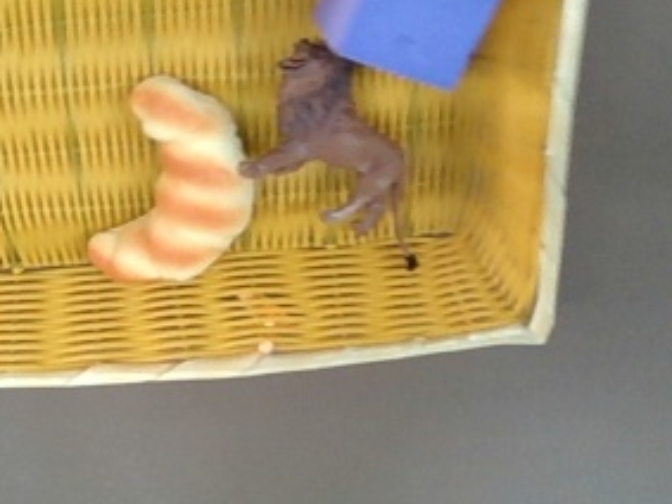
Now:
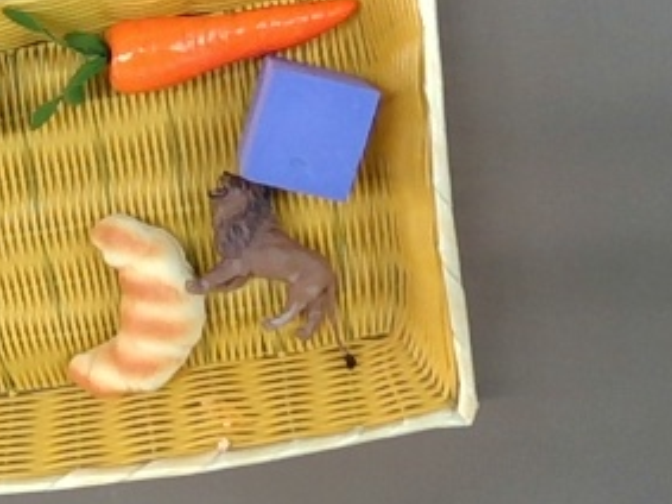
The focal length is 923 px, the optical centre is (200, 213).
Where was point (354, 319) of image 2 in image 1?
[417, 213]
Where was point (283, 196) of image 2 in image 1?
[363, 71]
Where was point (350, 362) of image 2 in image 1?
[410, 262]
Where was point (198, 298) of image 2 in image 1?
[250, 182]
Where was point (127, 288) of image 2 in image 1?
[169, 166]
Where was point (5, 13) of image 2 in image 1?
out of view
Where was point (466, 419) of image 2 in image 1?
[539, 337]
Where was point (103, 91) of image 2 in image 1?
out of view
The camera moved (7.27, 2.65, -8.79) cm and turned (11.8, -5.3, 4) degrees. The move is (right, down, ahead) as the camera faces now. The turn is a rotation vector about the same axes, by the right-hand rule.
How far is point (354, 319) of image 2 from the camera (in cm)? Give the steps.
In image 1: (417, 213)
Lens distortion: small
Corrected for the turn = (417, 213) rotated by (-11.8, 5.3, -4) degrees = (521, 389)
Disparity in x = 521 - 354 = 167 px
Pixels from centre = 521 - 200 = 321 px
Depth = (focal length * move right - pixels from centre * move ahead) / disparity = (923 * 7.27 - 321 * (-8.79)) / 167 = (6710.21 - (-2821.59)) / 167 = 9531.8 / 167 = 57.1 cm
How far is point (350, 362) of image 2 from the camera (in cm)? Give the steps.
In image 1: (410, 262)
Lens distortion: small
Corrected for the turn = (410, 262) rotated by (-11.8, 5.3, -4) degrees = (521, 442)
Disparity in x = 521 - 350 = 171 px
Pixels from centre = 521 - 200 = 321 px
Depth = (focal length * move right - pixels from centre * move ahead) / disparity = (923 * 7.27 - 321 * (-8.79)) / 171 = (6710.21 - (-2821.59)) / 171 = 9531.8 / 171 = 55.7 cm
